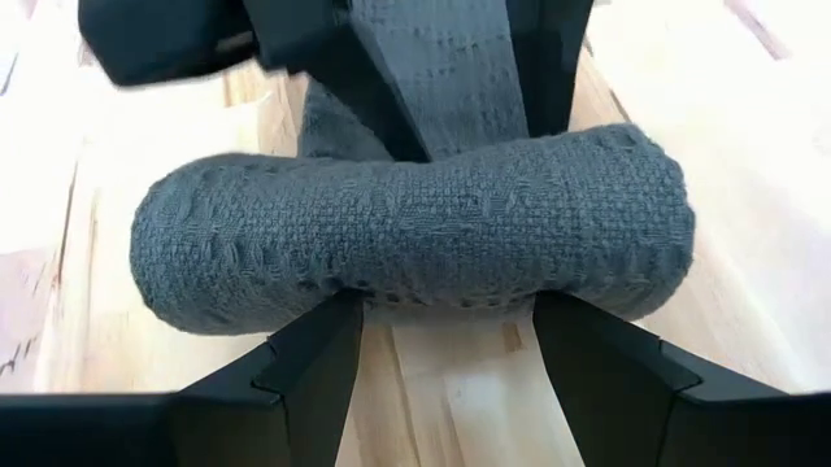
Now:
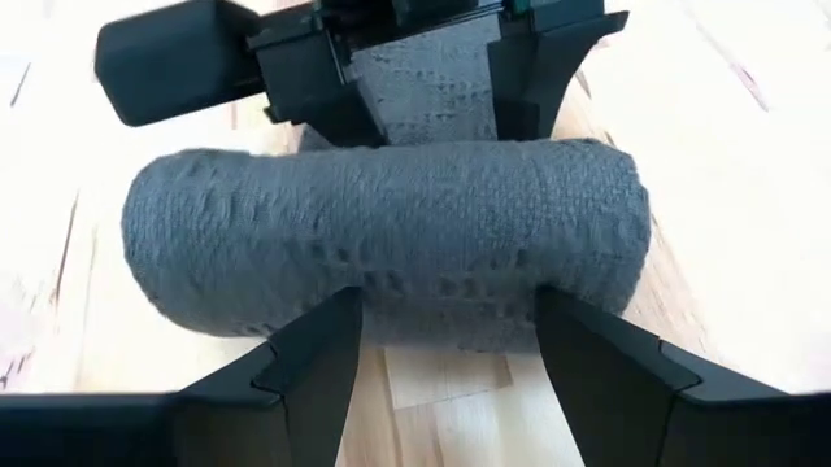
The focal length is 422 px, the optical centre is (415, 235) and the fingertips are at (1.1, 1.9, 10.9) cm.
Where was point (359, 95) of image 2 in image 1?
[356, 37]
